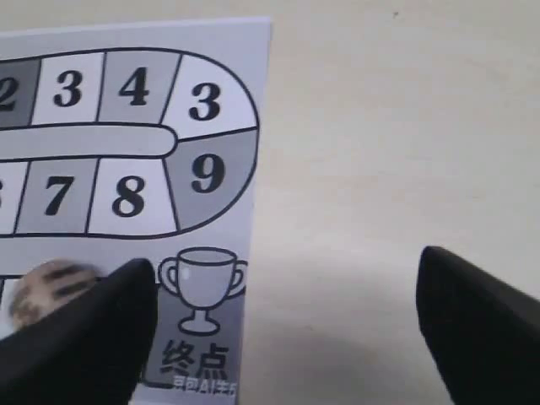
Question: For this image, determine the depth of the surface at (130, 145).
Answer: Depth: 10in.

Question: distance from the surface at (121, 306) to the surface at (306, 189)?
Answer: Just about 5in.

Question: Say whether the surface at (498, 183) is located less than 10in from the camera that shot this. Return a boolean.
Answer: true

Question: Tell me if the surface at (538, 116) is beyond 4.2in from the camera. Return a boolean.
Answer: true

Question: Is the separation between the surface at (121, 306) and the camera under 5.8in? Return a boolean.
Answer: true

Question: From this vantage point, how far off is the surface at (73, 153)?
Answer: That's 10in.

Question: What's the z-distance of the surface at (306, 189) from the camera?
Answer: Looks like 9in.

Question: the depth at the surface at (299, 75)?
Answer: That's 9in.

